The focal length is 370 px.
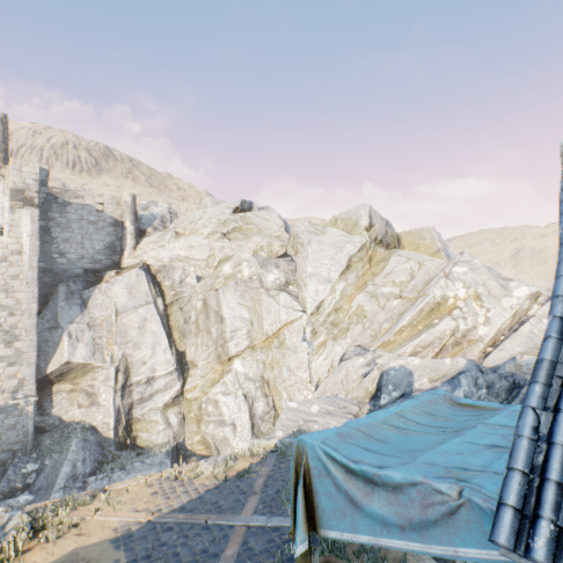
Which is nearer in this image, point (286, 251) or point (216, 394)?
point (216, 394)

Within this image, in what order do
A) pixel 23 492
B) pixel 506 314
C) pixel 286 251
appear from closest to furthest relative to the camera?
pixel 506 314 → pixel 23 492 → pixel 286 251

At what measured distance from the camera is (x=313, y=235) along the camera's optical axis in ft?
91.9

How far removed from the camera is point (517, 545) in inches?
77.0

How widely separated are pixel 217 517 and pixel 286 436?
15.1ft

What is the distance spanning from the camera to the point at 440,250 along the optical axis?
94.8 ft

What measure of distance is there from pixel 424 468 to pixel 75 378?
1065 inches

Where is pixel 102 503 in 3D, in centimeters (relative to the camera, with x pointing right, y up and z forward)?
(-454, -569, 1020)

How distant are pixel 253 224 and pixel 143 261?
9.68 metres

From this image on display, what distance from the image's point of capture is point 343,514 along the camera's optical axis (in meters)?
4.24

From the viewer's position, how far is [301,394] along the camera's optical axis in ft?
72.0

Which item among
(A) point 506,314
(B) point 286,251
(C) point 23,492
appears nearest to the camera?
(A) point 506,314

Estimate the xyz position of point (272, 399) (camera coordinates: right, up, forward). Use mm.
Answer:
(-421, -7044, 22657)

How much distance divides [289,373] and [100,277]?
54.7ft

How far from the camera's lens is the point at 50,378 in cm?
2552

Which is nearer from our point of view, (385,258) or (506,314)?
(506,314)

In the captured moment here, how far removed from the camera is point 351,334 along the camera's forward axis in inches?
890

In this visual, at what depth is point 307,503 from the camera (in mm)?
4752

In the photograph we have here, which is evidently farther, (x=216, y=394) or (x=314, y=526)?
(x=216, y=394)

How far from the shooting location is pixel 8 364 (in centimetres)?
2399

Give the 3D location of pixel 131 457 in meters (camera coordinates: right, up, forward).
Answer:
(-8.67, -10.27, 23.02)

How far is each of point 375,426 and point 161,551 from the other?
230 inches

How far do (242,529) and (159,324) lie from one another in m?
20.7
